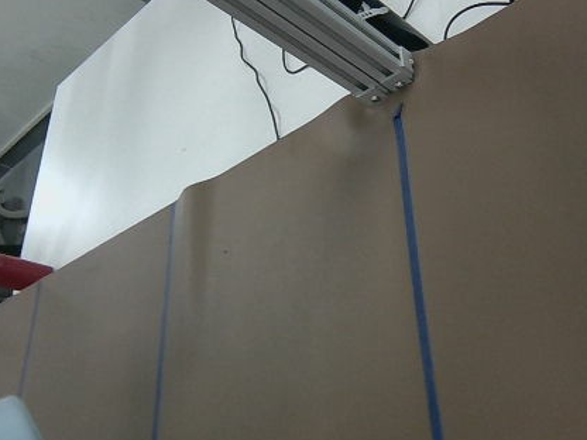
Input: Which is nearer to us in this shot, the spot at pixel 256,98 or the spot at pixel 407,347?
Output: That would be the spot at pixel 407,347.
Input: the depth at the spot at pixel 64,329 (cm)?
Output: About 106.3 cm from the camera.
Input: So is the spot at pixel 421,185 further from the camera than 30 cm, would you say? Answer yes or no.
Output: yes
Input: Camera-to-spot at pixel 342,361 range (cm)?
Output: I'd say 61.1 cm.
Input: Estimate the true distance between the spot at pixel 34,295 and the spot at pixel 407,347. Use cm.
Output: Best guess: 83.5 cm.
